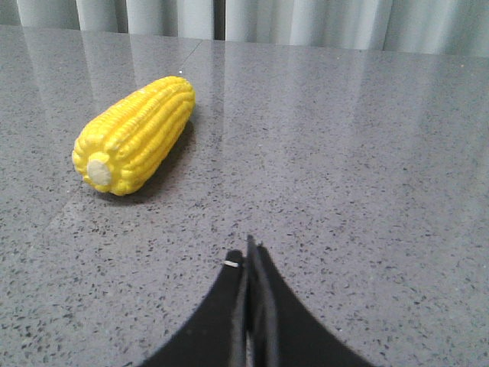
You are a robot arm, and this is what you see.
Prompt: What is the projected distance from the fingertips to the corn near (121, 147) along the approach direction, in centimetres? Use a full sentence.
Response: The forward offset of the corn near (121, 147) from the gripper's fingertips along the gripper's pointing direction is 11.7 centimetres.

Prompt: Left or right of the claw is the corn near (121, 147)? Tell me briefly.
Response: The corn near (121, 147) lies to the gripper's left.

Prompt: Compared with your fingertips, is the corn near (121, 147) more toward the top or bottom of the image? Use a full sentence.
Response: The corn near (121, 147) is nearer the top of the image than the fingertips.

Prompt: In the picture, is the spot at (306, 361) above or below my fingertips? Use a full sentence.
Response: The spot at (306, 361) appears below the fingertips in the picture.

